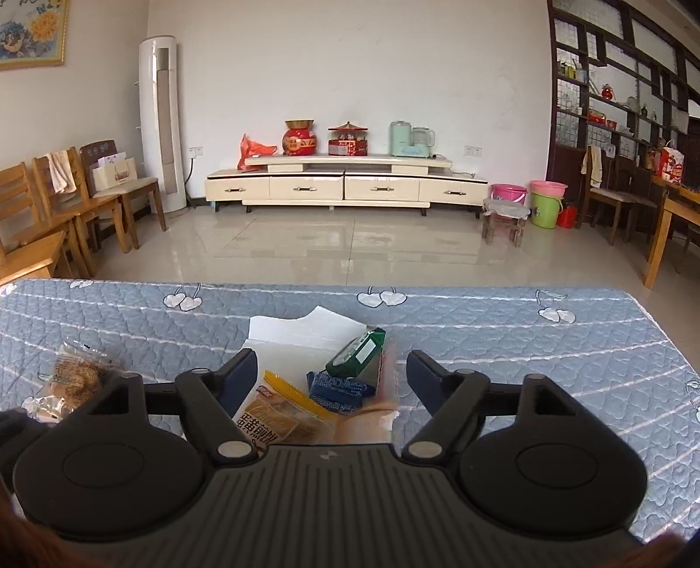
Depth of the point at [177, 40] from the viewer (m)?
2.2
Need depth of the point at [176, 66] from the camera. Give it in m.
2.2
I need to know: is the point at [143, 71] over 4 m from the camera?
No
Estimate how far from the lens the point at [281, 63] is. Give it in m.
2.3
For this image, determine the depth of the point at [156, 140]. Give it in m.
2.4
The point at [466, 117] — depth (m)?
2.4
